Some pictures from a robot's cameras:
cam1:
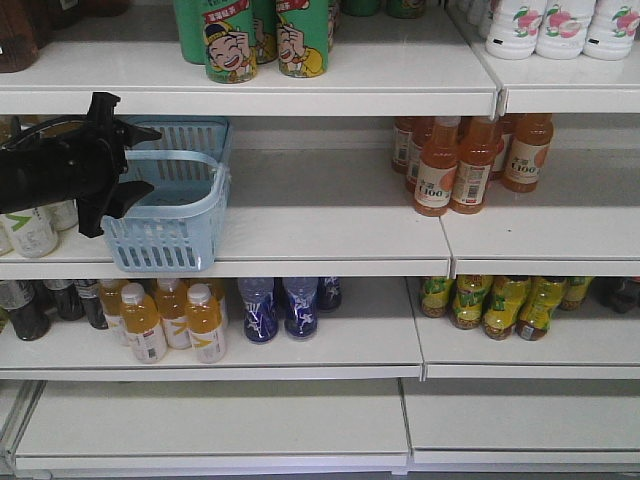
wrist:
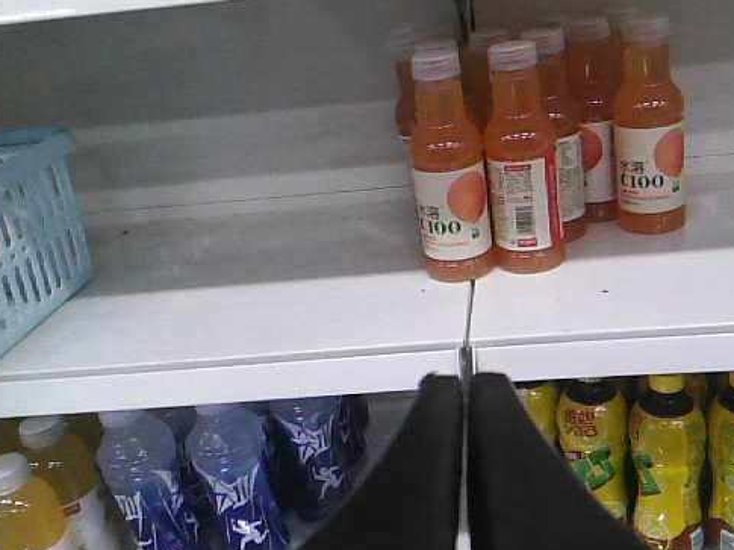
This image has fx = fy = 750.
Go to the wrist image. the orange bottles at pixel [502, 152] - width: 5.7 centimeters.
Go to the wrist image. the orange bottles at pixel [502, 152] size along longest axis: 19.9 centimeters.
